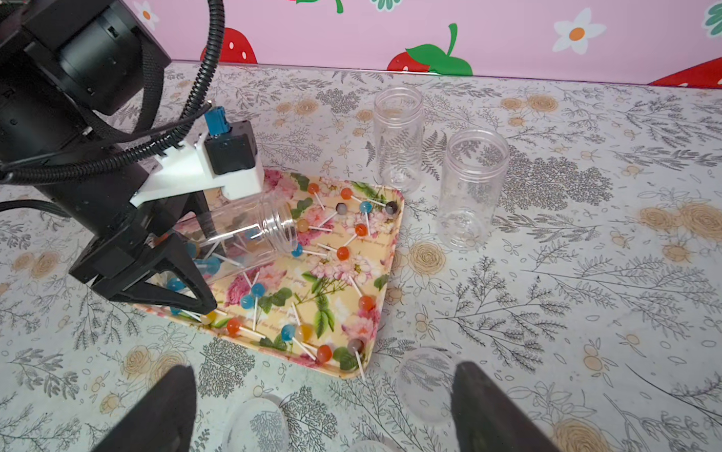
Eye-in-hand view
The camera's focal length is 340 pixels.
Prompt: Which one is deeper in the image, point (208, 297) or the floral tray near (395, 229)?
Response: The floral tray near (395, 229)

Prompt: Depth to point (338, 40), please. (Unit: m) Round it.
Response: About 0.62 m

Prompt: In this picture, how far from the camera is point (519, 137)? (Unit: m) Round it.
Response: About 0.49 m

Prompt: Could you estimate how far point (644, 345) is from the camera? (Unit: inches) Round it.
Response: About 13 in

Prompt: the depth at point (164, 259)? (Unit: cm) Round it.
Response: About 24 cm

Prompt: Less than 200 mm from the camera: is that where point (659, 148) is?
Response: No

